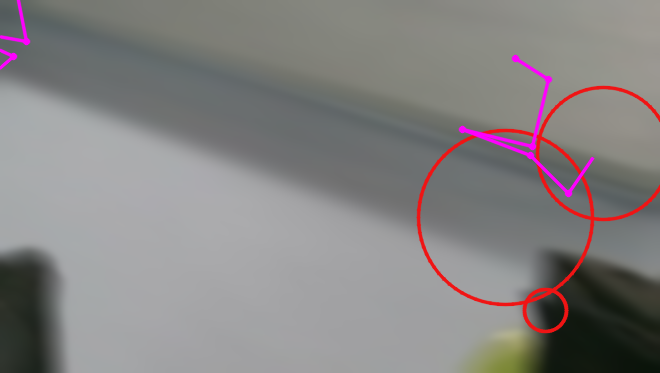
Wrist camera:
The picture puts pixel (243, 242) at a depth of 10.5 inches.
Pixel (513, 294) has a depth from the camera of 9.6 inches.
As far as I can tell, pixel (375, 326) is 9.4 inches from the camera.
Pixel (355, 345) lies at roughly 9.2 inches from the camera.
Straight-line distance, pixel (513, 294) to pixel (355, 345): 2.2 inches.
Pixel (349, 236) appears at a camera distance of 10.5 inches.
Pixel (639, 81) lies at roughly 11.5 inches from the camera.
